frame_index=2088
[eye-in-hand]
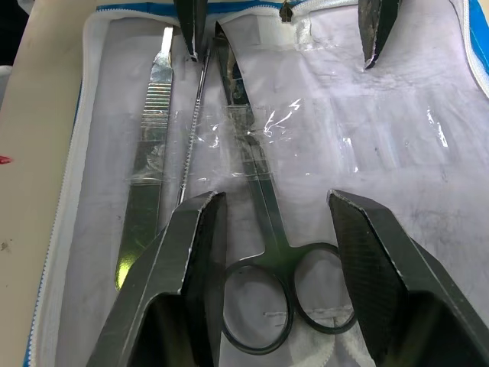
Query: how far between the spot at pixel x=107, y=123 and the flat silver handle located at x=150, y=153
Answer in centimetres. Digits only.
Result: 2.2
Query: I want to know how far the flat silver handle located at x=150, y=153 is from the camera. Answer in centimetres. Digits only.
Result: 11.2
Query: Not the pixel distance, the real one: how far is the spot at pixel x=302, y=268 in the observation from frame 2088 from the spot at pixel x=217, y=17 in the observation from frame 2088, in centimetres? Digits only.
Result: 11.8
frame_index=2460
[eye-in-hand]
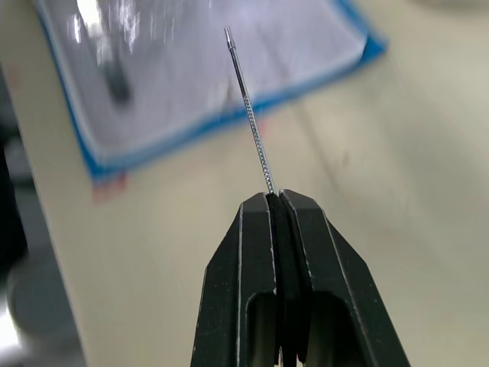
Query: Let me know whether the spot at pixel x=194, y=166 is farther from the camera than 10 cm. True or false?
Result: True.
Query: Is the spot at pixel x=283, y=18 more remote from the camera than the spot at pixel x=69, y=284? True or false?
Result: True.
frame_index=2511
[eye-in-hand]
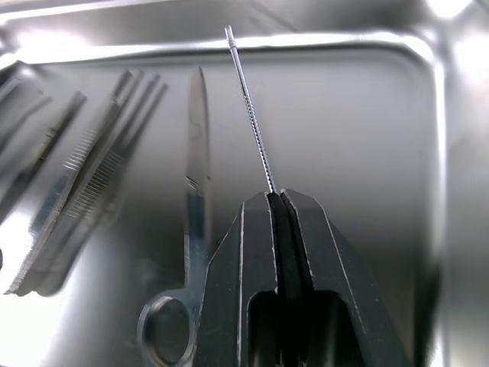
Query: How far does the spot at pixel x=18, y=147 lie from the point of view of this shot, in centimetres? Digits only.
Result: 18.4
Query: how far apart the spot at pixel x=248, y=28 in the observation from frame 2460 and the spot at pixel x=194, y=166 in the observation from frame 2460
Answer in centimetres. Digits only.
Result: 9.1
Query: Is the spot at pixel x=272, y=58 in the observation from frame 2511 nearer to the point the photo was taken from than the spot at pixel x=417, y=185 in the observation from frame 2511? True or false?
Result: False.
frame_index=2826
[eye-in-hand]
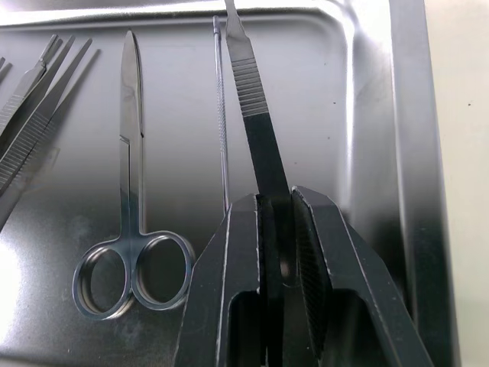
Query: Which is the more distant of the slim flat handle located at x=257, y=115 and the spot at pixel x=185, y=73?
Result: spot at pixel x=185, y=73
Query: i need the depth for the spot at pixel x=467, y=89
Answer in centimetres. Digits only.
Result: 11.4
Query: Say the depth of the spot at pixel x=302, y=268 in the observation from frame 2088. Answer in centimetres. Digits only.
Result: 9.8
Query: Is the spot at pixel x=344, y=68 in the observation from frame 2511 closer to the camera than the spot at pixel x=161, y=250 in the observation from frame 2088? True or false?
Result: False.
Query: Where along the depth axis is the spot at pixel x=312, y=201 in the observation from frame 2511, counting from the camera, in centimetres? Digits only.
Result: 8.1
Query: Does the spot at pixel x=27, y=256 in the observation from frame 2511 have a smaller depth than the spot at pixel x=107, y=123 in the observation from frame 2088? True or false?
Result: False.
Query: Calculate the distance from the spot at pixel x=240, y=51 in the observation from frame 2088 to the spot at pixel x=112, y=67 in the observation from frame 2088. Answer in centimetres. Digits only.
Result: 5.7
